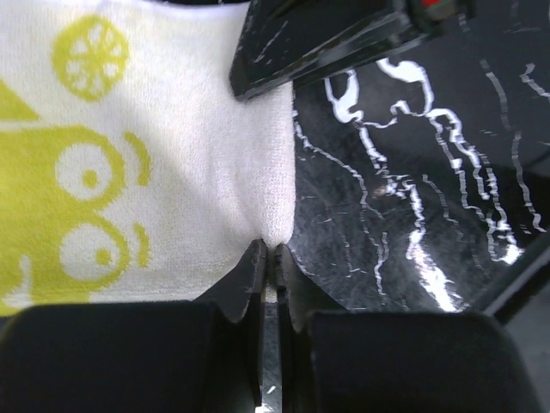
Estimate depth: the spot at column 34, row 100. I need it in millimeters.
129 millimeters
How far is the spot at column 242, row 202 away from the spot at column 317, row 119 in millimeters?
73 millimeters
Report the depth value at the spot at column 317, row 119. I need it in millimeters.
187 millimeters
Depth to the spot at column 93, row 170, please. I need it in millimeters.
138 millimeters
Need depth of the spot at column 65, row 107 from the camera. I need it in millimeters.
132 millimeters
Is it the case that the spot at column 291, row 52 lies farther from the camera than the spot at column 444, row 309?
No
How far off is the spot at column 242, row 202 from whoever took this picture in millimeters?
145 millimeters
